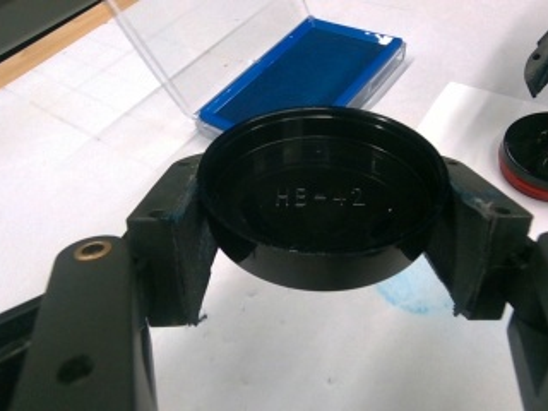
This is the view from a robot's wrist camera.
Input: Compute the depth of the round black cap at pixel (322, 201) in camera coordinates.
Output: roughly 85 mm
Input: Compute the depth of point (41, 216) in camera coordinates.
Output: roughly 247 mm
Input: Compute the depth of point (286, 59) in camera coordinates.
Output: roughly 277 mm
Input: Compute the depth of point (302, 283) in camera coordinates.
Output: roughly 63 mm
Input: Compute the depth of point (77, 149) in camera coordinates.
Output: roughly 282 mm
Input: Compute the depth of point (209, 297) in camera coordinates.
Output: roughly 189 mm
